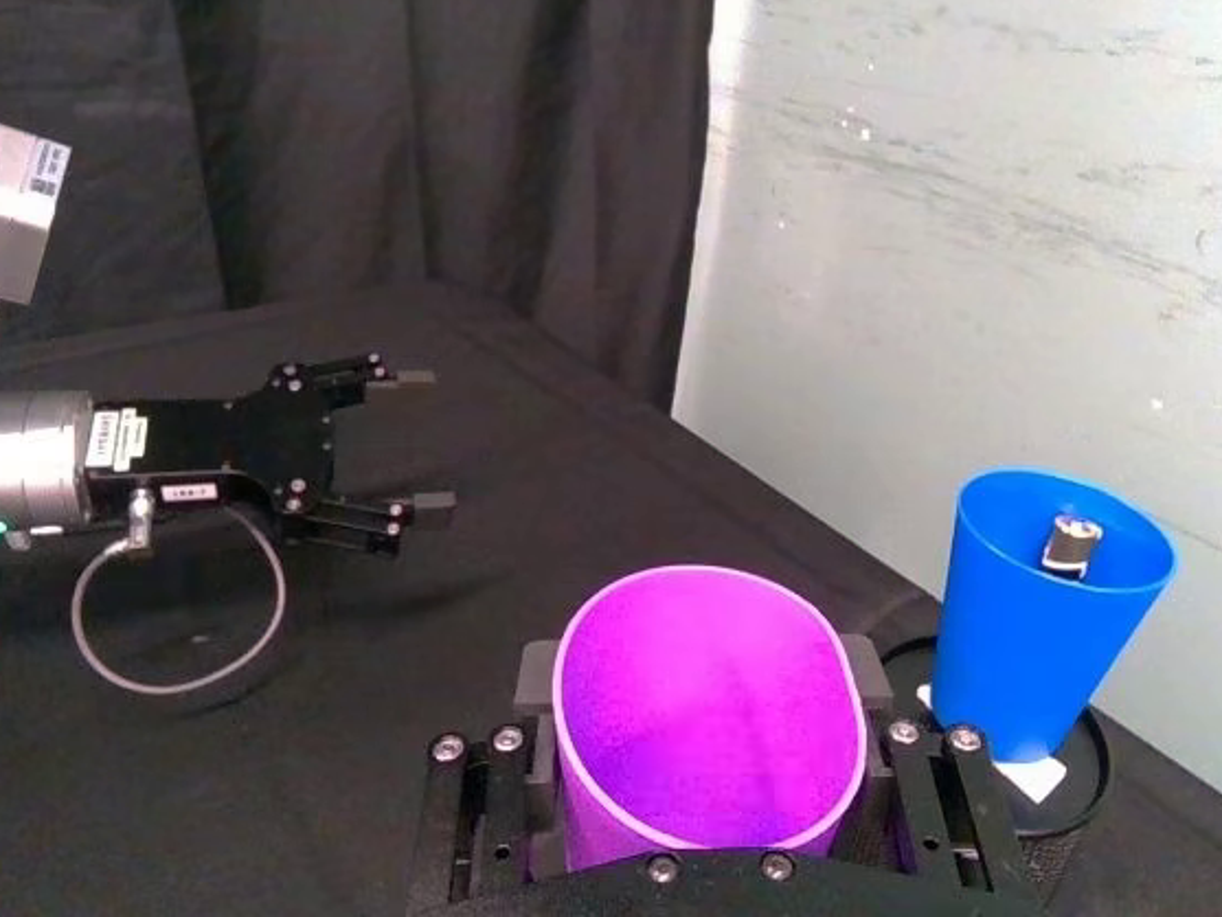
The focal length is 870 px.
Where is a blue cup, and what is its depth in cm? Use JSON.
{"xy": [1032, 641], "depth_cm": 25.3}
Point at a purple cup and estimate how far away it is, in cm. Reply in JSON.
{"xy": [705, 696], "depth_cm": 16.7}
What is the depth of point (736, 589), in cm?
16.1
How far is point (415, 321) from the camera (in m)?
0.802
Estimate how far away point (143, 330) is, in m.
0.745
